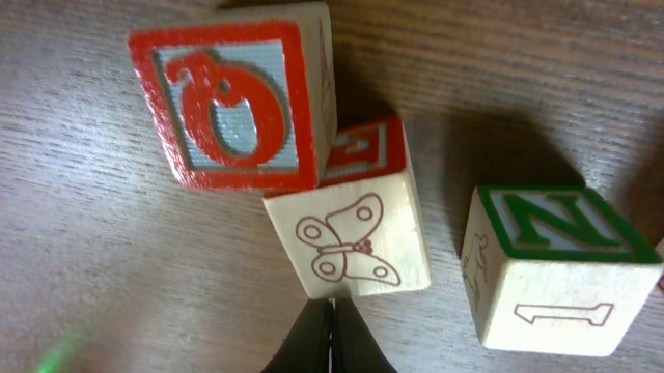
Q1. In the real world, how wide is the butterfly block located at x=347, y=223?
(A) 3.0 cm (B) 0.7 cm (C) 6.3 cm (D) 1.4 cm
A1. A

